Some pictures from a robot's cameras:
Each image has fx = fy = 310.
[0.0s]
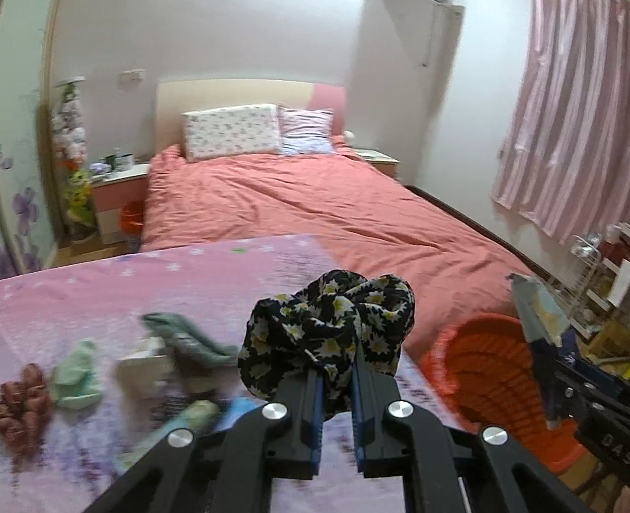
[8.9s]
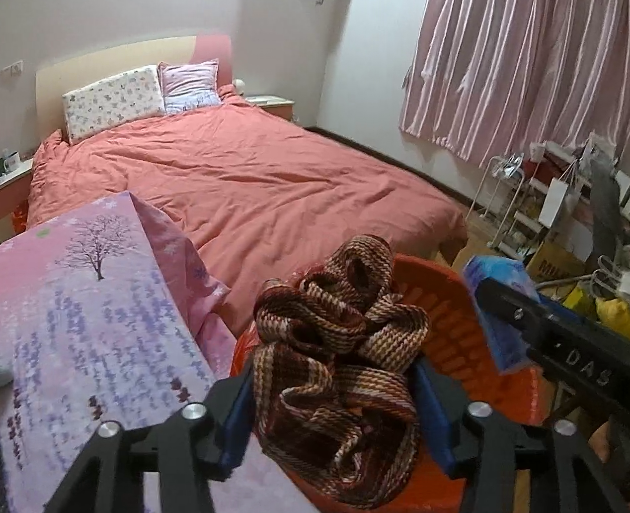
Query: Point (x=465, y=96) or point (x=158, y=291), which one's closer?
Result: point (x=158, y=291)
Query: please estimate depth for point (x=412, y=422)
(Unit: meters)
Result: 0.08
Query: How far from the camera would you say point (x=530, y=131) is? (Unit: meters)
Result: 1.56
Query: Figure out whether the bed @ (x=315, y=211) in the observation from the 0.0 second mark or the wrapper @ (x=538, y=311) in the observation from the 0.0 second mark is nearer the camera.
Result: wrapper
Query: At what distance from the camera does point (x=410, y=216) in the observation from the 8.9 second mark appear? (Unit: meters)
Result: 0.93
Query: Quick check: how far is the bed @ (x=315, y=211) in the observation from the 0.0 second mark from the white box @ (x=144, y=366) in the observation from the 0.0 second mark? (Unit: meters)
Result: 1.15
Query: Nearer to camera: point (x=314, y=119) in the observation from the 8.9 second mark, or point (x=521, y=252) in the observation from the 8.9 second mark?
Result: point (x=521, y=252) in the observation from the 8.9 second mark
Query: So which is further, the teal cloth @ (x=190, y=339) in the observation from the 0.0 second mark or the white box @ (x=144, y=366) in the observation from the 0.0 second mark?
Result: teal cloth
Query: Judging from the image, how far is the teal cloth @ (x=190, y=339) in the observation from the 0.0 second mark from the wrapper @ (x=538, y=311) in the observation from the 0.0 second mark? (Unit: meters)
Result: 0.30
